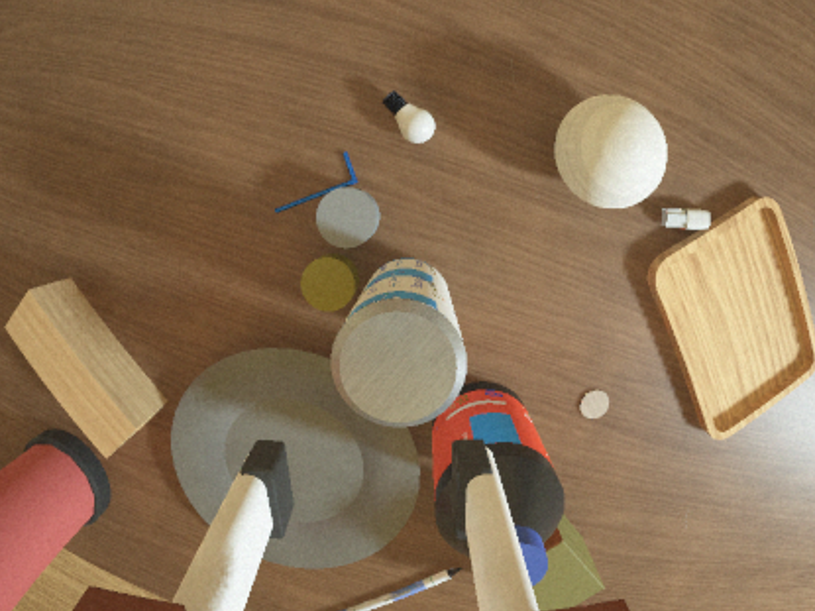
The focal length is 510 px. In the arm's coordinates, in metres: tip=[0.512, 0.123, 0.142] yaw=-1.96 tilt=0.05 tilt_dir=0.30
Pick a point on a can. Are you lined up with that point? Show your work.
Can: at (401, 346)
Going straight down, the gripper lands at: (386, 383)
Offset right in the image ≈ 0.006 m
Offset up in the image ≈ 0.015 m
Image right, in the arm's axes = (cos(yaw), sin(yaw)) = (cos(-1.96), sin(-1.96)) = (-0.379, -0.925)
Image up, in the arm's axes = (-sin(yaw), cos(yaw)) = (0.925, -0.379)
Move = offset right × image right + offset up × image up = 0.006 × (-0.379, -0.925) + 0.015 × (0.925, -0.379) = (0.012, -0.011) m
Target = tip + move = (0.512, 0.123) + (0.012, -0.011) = (0.524, 0.112) m
Length of the move = √(0.012² + (-0.011)²) = 0.016 m
Lined up (within 0.02 m)? 0.016 < 0.02, so yes
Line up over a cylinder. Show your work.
Cylinder: at (330, 281)
Going straight down, the gripper lands at: (386, 383)
Offset right in the image ≈ -0.040 m
Offset up in the image ≈ 0.021 m
Image right, in the arm's axes = (cos(yaw), sin(yaw)) = (cos(-1.96), sin(-1.96)) = (-0.379, -0.925)
Image up, in the arm's axes = (-sin(yaw), cos(yaw)) = (0.925, -0.379)
Move = offset right × image right + offset up × image up = -0.040 × (-0.379, -0.925) + 0.021 × (0.925, -0.379) = (0.035, 0.029) m
Target = tip + move = (0.512, 0.123) + (0.035, 0.029) = (0.547, 0.152) m
Length of the move = √(0.035² + 0.029²) = 0.045 m
Lined up to begin with (within 0.02 m)? 0.045 ≥ 0.02, so no
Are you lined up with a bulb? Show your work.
Bulb: at (409, 118)
Going straight down, the gripper lands at: (386, 383)
Offset right in the image ≈ 0.008 m
Offset up in the image ≈ 0.117 m
Image right, in the arm's axes = (cos(yaw), sin(yaw)) = (cos(-1.96), sin(-1.96)) = (-0.379, -0.925)
Image up, in the arm's axes = (-sin(yaw), cos(yaw)) = (0.925, -0.379)
Move = offset right × image right + offset up × image up = 0.008 × (-0.379, -0.925) + 0.117 × (0.925, -0.379) = (0.105, -0.052) m
Target = tip + move = (0.512, 0.123) + (0.105, -0.052) = (0.617, 0.071) m
Length of the move = √(0.105² + (-0.052)²) = 0.117 m
Lined up (within 0.02 m)? 0.117 ≥ 0.02, so no
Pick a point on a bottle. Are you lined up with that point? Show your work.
Bottle: at (515, 464)
Going straight down, the gripper lands at: (386, 383)
Offset right in the image ≈ 0.057 m
Offset up in the image ≈ -0.053 m
Image right, in the arm's axes = (cos(yaw), sin(yaw)) = (cos(-1.96), sin(-1.96)) = (-0.379, -0.925)
Image up, in the arm's axes = (-sin(yaw), cos(yaw)) = (0.925, -0.379)
Move = offset right × image right + offset up × image up = 0.057 × (-0.379, -0.925) + (-0.053) × (0.925, -0.379) = (-0.071, -0.033) m
Target = tip + move = (0.512, 0.123) + (-0.071, -0.033) = (0.441, 0.090) m
Length of the move = √((-0.071)² + (-0.033)²) = 0.078 m
Lined up (within 0.02 m)? 0.078 ≥ 0.02, so no
